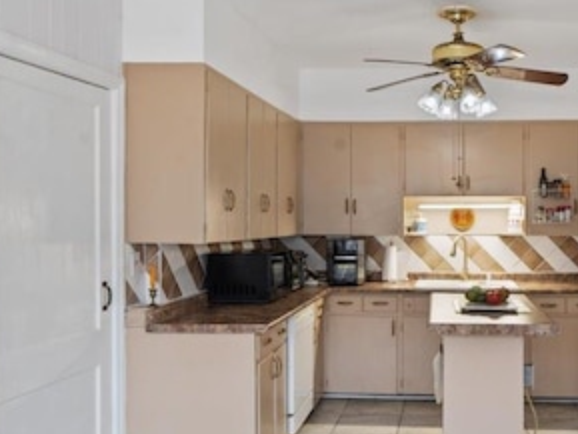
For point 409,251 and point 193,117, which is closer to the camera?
point 193,117

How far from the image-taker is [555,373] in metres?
4.65

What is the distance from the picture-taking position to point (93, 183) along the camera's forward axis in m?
3.34

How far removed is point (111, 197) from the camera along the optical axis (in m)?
3.45

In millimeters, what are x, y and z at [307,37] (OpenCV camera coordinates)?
(147, -1183, 4439)

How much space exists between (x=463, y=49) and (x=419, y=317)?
2.34 metres

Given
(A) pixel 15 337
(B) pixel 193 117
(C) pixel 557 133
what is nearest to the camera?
(A) pixel 15 337

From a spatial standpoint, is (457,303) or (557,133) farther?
(557,133)

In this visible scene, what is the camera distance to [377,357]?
499 cm

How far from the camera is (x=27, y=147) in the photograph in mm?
2927

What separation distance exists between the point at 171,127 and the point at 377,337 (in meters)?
2.37

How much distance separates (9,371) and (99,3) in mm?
1739

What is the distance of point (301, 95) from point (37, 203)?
2.91 m

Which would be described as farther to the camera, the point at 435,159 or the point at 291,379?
the point at 435,159

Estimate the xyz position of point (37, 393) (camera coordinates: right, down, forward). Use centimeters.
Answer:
(-102, 74, 297)

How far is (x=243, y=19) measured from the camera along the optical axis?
13.5 ft

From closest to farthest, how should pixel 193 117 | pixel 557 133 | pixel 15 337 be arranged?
pixel 15 337 → pixel 193 117 → pixel 557 133

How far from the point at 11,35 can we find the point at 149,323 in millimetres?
1486

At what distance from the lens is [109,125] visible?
11.4ft

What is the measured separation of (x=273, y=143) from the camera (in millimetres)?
4634

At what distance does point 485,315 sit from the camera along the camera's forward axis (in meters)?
3.21

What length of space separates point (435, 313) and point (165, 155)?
1.60 meters

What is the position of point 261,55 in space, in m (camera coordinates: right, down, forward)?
(-0.15, -1.05, 4.43)
